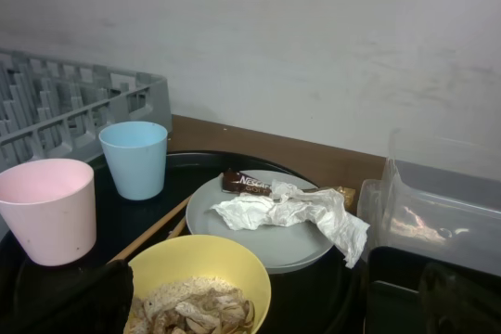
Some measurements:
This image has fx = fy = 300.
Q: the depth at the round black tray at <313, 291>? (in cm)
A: Approximately 29.6 centimetres.
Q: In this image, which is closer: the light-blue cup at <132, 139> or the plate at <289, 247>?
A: Looks like the plate.
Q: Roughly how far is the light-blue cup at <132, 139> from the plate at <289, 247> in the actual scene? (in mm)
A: It comes to 248 millimetres.
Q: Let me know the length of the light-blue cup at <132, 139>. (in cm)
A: 10.3 centimetres or so.
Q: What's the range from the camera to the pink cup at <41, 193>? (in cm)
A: The pink cup at <41, 193> sits about 29.1 centimetres away.
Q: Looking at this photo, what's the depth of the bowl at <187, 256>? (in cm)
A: Depth: 27.5 centimetres.
